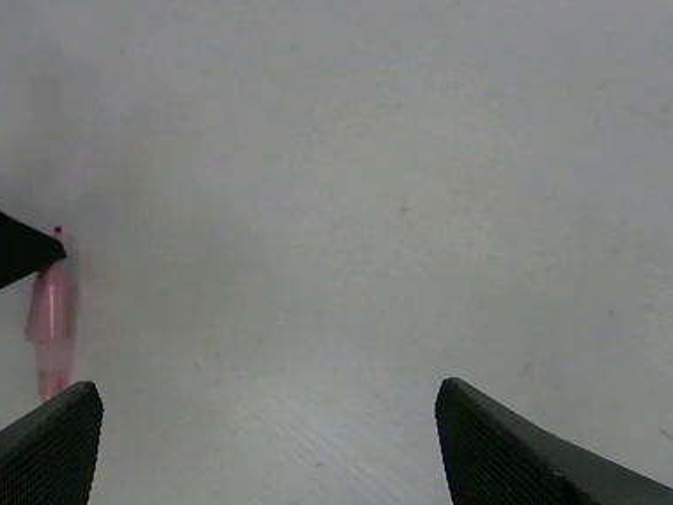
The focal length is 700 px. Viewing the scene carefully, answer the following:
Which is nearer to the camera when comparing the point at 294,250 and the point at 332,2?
the point at 294,250

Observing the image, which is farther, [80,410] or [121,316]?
[121,316]

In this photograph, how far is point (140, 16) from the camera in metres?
0.494

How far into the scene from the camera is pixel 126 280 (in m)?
0.440

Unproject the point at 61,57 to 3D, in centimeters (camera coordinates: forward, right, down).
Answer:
(52.4, -21.1, -14.9)

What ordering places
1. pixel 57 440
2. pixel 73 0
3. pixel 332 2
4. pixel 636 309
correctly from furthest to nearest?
pixel 73 0, pixel 332 2, pixel 636 309, pixel 57 440

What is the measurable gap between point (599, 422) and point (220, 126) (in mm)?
274

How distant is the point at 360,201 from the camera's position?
1.244 ft

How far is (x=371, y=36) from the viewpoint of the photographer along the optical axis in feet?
1.320

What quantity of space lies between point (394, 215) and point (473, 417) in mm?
247

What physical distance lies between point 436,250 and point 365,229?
42mm

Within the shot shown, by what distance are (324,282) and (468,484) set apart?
250mm

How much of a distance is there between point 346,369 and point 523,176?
0.129 metres

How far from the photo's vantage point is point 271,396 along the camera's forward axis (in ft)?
1.226

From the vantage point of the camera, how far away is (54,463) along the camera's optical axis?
11.2 cm

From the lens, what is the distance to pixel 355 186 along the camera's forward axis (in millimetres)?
383

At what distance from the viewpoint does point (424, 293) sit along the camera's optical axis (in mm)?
351

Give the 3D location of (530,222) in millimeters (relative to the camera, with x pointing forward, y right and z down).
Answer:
(337, 90, -14)

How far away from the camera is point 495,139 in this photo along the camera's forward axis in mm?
355

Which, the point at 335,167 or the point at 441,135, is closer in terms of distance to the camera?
the point at 441,135

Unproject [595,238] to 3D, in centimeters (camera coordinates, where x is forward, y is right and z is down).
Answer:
(32.2, 11.5, -0.6)

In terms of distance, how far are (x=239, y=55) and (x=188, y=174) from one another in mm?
82

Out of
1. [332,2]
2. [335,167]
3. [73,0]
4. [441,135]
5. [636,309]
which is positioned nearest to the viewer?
[636,309]
